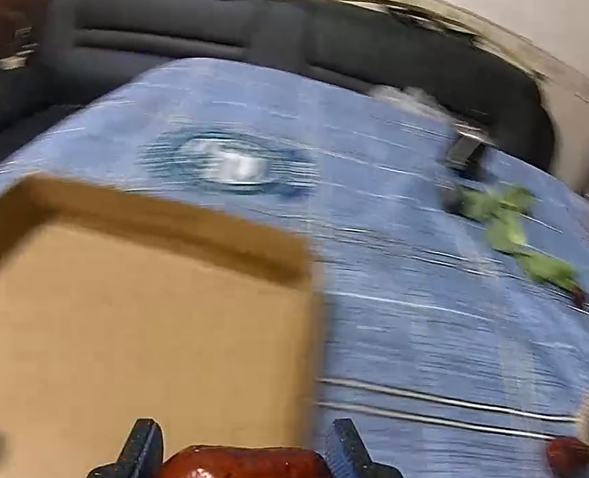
Camera-to-spot at pixel (584, 262) range? Tell me briefly.
Answer: It's 441mm away.
Camera distance of the spot at pixel (297, 458)? Tell me briefly.
Answer: Depth: 100mm.
Find the distance between the spot at pixel (161, 203) and the camera. Tell me briefly.
Answer: Depth: 251mm.
From this vantage point, how far off is the spot at pixel (501, 86)? Tell me briefly.
Answer: 1211mm, roughly.
The spot at pixel (376, 296) — depth? Tell me briefly.
Answer: Close to 287mm.
